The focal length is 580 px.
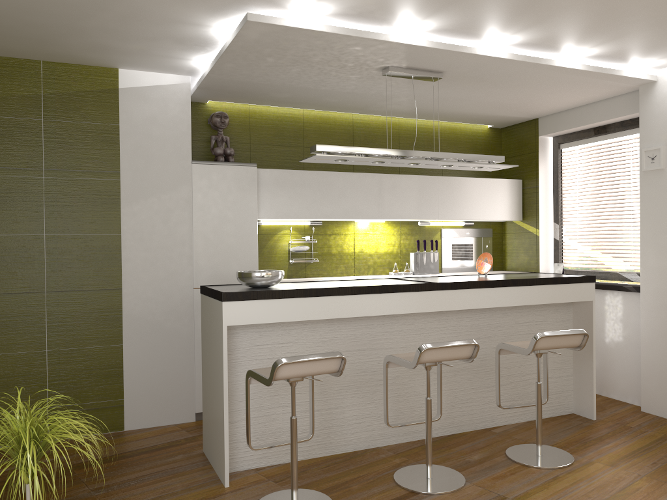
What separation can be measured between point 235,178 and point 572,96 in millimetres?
2990

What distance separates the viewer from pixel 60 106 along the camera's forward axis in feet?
13.8

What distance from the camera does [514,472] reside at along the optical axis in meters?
3.51

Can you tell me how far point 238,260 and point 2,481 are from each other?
2192 mm

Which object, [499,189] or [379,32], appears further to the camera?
[499,189]

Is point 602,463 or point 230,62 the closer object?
point 602,463

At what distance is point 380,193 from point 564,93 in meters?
1.79

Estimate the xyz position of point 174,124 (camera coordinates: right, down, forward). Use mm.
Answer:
(-1246, -990, 4538)

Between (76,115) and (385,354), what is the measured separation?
2.84m

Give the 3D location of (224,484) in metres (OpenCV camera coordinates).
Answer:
(-0.64, 1.37, 3.37)

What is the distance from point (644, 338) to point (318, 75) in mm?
3359

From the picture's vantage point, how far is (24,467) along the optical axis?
6.66 feet

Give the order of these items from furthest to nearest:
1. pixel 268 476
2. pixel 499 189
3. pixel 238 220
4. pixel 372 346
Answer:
pixel 499 189, pixel 238 220, pixel 372 346, pixel 268 476

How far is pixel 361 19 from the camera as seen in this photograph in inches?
137

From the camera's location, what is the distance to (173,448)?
13.1 ft

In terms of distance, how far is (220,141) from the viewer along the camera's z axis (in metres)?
5.00

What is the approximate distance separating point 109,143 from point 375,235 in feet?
8.64

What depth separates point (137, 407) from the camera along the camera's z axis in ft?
14.6

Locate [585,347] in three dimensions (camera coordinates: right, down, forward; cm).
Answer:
(200, 78, 459)

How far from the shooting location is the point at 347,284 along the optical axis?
396cm

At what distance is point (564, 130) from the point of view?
5603 millimetres

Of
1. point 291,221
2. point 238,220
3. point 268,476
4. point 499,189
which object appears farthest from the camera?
point 499,189

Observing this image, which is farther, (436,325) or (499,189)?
(499,189)
